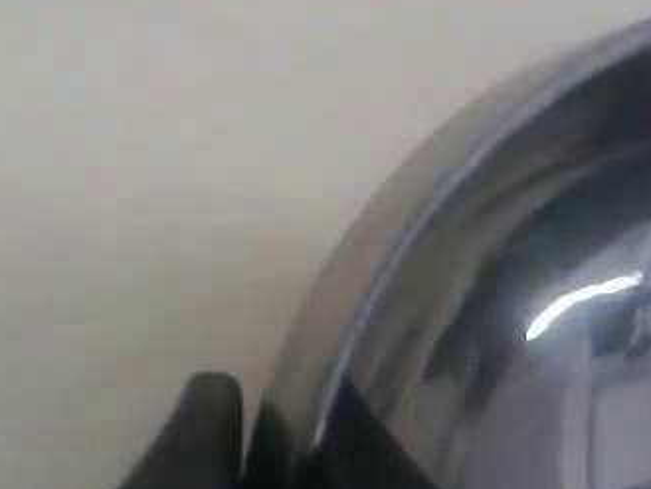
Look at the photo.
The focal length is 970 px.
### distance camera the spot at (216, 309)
around 0.175 meters

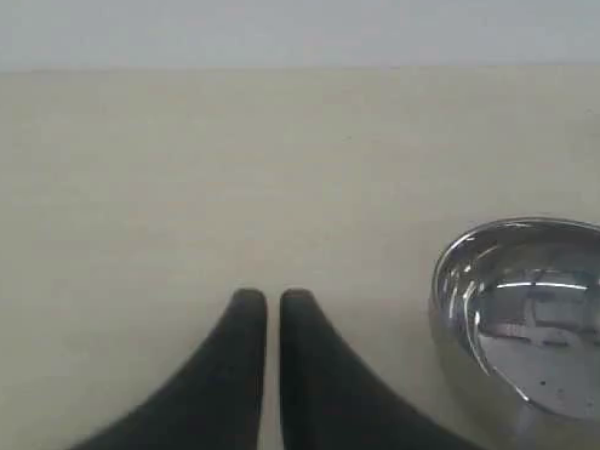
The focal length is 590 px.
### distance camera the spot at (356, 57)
around 0.673 meters

